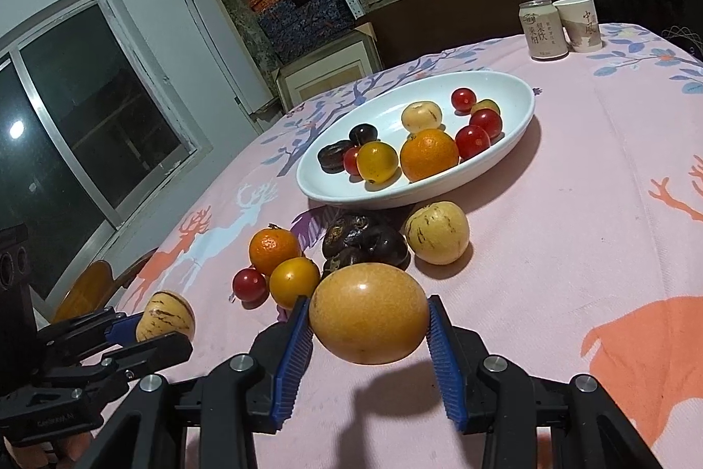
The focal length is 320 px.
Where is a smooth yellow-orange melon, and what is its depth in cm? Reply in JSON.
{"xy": [368, 313], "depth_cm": 10.1}
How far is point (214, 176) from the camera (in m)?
1.41
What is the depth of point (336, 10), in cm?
131.7
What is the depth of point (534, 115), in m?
0.28
